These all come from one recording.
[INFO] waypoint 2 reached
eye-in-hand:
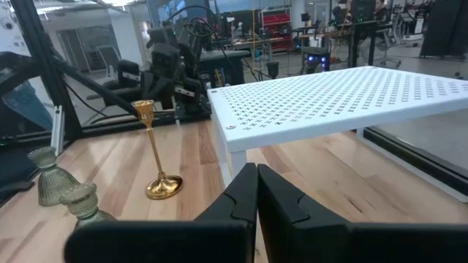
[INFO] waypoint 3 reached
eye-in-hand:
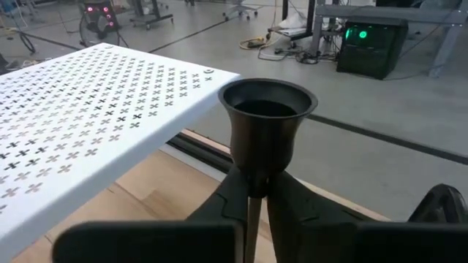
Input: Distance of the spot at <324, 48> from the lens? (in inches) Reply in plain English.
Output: The distance from the camera to the spot at <324, 48> is 109.9 in.
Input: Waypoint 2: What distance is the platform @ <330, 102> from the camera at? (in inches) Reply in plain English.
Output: The range from the camera to the platform @ <330, 102> is 11.1 in.
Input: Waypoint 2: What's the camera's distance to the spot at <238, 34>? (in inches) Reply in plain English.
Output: The estimated depth of the spot at <238, 34> from the camera is 161.7 in.
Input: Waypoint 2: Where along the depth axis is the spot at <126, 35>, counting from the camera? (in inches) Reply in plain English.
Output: The spot at <126, 35> appears at a camera distance of 145.5 in.
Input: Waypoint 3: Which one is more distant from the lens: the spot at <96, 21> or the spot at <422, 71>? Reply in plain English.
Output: Between the spot at <422, 71> and the spot at <96, 21>, the one that lies farther from the camera is the spot at <96, 21>.
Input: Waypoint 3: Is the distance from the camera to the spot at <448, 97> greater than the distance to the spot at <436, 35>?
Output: No
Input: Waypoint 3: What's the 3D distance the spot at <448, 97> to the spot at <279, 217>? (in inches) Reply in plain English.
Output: The vector from the spot at <448, 97> to the spot at <279, 217> has a length of 101.1 in.
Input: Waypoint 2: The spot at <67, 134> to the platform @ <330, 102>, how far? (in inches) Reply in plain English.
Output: Between the spot at <67, 134> and the platform @ <330, 102>, the distance is 28.9 in.
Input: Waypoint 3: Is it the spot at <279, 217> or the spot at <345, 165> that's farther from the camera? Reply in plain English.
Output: Comparing the spot at <345, 165> and the spot at <279, 217>, the more distant object is the spot at <345, 165>.
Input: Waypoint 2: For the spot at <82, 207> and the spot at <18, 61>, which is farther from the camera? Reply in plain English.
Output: Looking at the spot at <82, 207> and the spot at <18, 61>, the one further back is the spot at <18, 61>.
